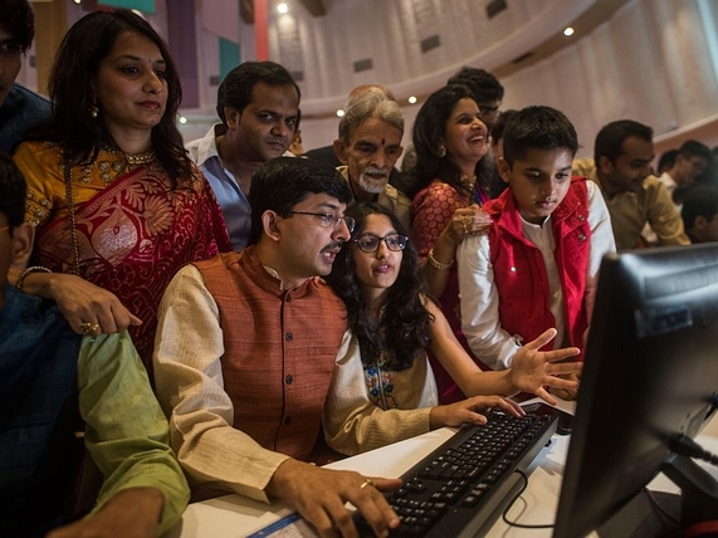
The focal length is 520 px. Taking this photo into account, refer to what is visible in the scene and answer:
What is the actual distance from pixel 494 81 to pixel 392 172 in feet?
2.22

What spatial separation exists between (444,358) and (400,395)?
176mm

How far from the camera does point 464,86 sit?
2240mm

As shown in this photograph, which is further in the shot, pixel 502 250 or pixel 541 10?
pixel 541 10

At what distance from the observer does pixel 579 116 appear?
6.15 meters

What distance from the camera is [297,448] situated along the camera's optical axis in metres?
1.34

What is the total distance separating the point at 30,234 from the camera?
3.27 feet

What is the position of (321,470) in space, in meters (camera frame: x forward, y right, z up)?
(0.88, -0.06, -0.34)

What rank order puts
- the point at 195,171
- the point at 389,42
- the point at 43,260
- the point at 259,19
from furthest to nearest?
the point at 389,42 → the point at 259,19 → the point at 195,171 → the point at 43,260

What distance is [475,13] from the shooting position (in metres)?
3.93

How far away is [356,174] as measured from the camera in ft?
6.66

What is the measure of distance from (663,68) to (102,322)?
594cm

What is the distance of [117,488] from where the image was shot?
0.87 m

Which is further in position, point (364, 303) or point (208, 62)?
point (208, 62)

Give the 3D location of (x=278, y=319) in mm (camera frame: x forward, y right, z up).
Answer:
(1317, -202, -128)

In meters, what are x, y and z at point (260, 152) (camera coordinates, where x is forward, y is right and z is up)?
(1.92, -0.36, 0.43)

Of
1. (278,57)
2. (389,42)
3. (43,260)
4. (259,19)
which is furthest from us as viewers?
(278,57)

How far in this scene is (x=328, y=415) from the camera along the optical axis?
54.8 inches

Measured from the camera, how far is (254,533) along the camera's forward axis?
0.79 meters

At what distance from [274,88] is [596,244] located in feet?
4.14

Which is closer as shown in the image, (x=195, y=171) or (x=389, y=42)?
(x=195, y=171)

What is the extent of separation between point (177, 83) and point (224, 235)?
47cm

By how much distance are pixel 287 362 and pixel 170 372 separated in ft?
0.95
